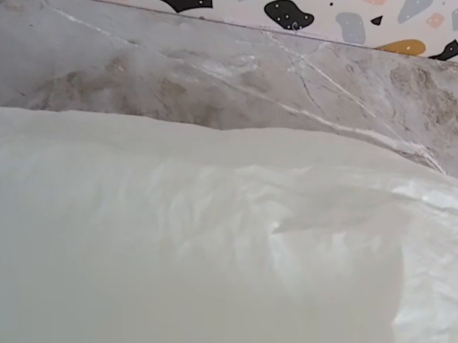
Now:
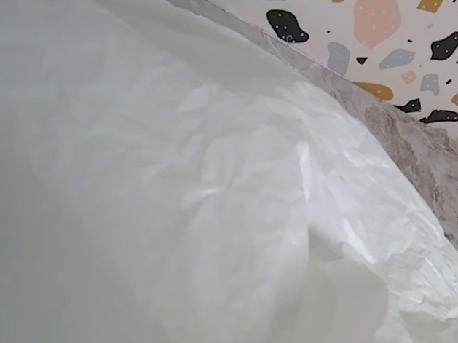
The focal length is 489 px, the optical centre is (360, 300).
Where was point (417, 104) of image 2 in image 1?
[455, 46]
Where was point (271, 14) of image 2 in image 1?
[268, 9]
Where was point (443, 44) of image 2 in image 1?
out of view
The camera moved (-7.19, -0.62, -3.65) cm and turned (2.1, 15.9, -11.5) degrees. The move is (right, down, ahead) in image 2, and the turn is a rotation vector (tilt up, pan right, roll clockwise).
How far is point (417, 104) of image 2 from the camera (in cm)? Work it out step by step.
In image 1: (455, 46)
Lens distortion: small, but non-square pixels can throw off triangulation
Depth ≈ 62.3 cm
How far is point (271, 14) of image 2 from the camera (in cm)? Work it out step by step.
In image 1: (268, 9)
Lens distortion: small, but non-square pixels can throw off triangulation
Depth ≈ 47.0 cm
